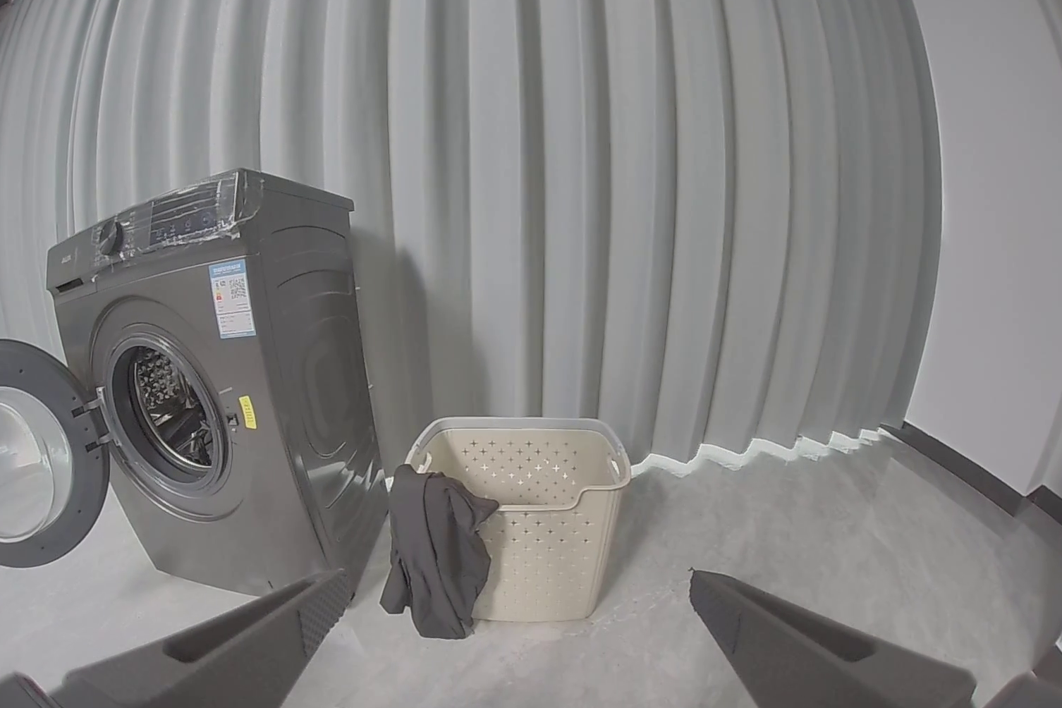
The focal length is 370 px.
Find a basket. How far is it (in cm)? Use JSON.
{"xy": [532, 514], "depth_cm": 57.8}
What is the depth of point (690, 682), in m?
0.52
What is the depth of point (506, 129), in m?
0.84
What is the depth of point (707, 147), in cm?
86.5
